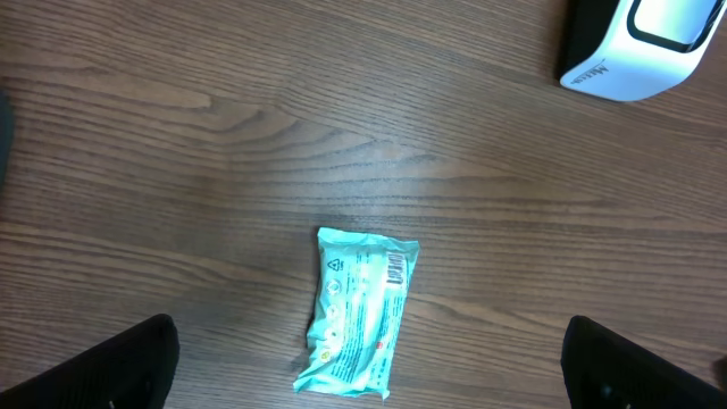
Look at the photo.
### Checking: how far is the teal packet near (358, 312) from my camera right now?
Approximately 28.5 cm.

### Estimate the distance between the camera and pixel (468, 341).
33.0 cm.

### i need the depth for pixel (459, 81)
Pixel (459, 81) sits about 31.9 cm away.

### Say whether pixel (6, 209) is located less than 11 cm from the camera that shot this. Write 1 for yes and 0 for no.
0

